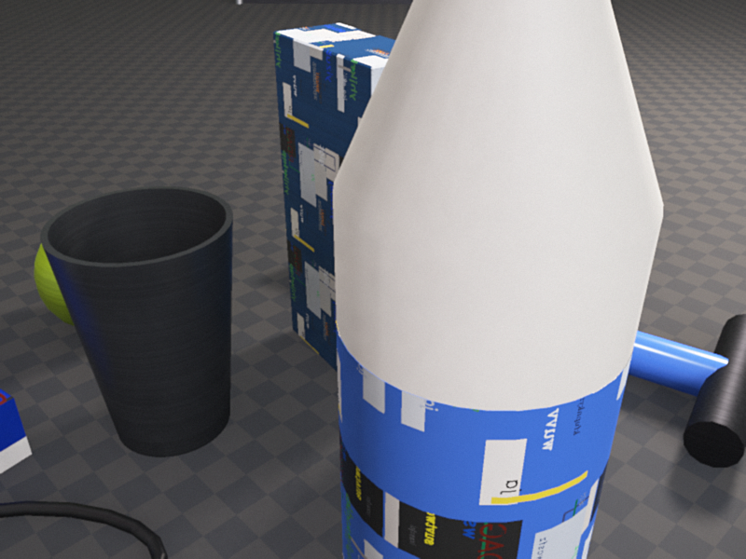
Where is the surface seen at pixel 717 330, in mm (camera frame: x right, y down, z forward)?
(216, 32, 448)

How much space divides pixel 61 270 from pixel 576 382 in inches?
8.79

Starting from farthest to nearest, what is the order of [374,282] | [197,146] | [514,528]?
[197,146], [514,528], [374,282]

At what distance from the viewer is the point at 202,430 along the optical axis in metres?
0.352

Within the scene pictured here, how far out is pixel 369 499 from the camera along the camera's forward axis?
0.187 metres

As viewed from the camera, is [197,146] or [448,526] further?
[197,146]

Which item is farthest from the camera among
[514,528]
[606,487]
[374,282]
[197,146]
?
[197,146]

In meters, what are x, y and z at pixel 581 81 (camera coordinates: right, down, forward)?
(0.039, -0.037, 0.135)

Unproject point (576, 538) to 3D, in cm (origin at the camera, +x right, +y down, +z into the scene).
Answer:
(5.4, 6.8, 18.9)

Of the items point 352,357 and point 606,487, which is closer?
point 352,357

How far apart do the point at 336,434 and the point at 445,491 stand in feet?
0.662

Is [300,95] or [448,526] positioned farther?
[300,95]

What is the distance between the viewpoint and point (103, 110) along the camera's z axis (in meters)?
0.846

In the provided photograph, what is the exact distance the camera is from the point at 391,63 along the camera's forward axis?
151 mm

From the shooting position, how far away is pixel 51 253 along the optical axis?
29.3 cm

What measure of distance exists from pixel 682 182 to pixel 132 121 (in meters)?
0.582

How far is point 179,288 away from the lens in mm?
299

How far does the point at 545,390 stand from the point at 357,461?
5.8cm

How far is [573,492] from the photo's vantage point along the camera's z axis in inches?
6.91

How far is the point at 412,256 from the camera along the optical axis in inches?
5.61

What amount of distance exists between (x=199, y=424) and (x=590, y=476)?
0.220m

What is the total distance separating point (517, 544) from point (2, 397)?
10.26 inches

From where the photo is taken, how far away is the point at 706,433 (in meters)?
0.340
